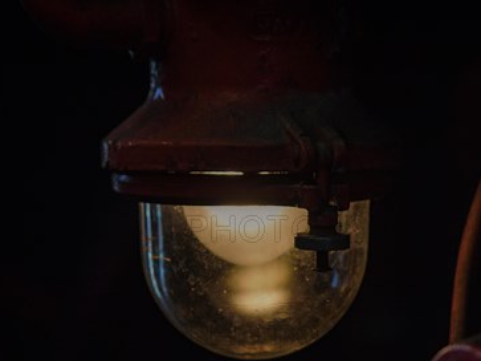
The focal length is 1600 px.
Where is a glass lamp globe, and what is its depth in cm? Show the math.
Location: (249, 275)
Edges: (143, 262), (358, 288)
Size in pixels = √((358 − 143)² + (288 − 262)²) = 217 px
Actual size ≈ 12.4 cm
Depth = focal length × actual size / size in pixels = 1600 × 12.4 / 217 = 91.4 cm
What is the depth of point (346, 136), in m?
0.855
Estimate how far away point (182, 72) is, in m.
0.868
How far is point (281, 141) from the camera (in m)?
0.836
